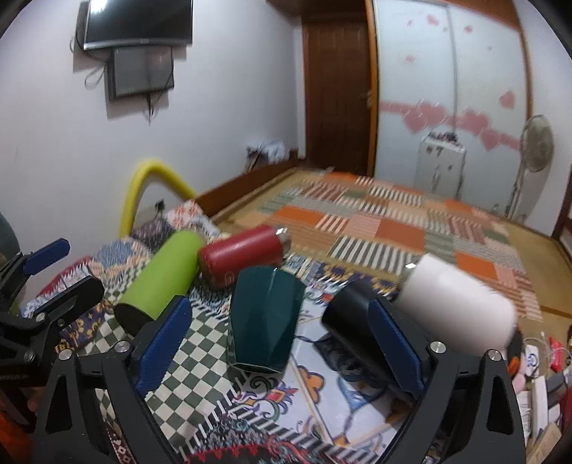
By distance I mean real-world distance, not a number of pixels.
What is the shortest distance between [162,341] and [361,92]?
109.79 inches

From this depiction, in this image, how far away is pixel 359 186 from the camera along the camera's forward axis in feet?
3.786

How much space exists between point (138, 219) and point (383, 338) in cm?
140.2

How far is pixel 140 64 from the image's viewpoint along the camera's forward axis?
775 mm

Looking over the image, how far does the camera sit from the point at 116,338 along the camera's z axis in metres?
0.199

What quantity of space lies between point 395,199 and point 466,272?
1.799 ft

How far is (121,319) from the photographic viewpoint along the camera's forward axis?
189mm

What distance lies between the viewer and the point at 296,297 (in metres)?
0.203

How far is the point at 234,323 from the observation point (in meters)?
0.182

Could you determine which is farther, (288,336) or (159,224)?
(159,224)

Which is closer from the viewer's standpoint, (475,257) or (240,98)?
(475,257)

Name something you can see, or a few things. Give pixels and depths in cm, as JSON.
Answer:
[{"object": "white cup", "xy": [458, 311], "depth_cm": 15.4}, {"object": "dark green cup", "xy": [264, 319], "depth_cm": 17.9}, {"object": "red cup", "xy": [242, 253], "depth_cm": 28.7}, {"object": "black cup", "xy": [349, 319], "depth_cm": 18.2}, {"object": "lime cup", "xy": [158, 280], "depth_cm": 22.4}]

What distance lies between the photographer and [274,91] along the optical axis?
2080 millimetres

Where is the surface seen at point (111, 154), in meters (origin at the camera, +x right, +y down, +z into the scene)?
(-0.906, -0.418, 0.893)

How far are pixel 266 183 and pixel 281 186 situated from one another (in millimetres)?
85

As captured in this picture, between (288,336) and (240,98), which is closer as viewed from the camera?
(288,336)

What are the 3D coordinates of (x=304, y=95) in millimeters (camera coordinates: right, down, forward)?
(243, -1680, 2464)

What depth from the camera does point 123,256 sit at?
1.526ft
